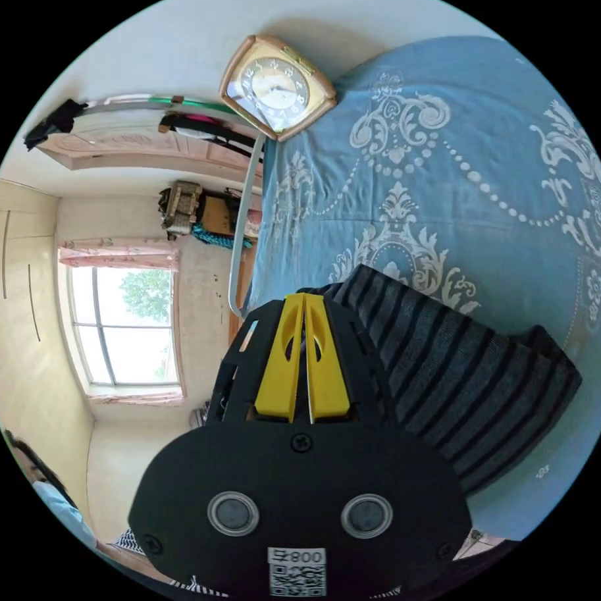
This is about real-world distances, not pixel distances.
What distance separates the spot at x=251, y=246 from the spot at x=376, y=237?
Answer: approx. 8.2 feet
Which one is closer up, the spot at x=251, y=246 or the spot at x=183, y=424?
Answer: the spot at x=251, y=246
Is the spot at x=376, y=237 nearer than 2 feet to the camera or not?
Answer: yes
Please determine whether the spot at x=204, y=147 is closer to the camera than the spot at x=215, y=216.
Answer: yes
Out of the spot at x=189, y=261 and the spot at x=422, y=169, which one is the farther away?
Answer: the spot at x=189, y=261
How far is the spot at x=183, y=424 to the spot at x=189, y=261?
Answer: approx. 12.4 feet
